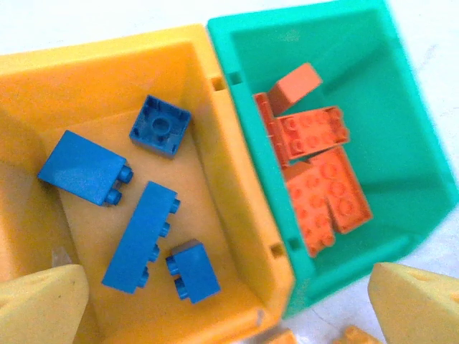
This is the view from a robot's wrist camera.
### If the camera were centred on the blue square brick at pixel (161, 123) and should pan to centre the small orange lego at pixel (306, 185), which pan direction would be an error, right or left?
left

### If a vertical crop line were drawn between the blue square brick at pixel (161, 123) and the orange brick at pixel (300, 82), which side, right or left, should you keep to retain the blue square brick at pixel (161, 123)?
left

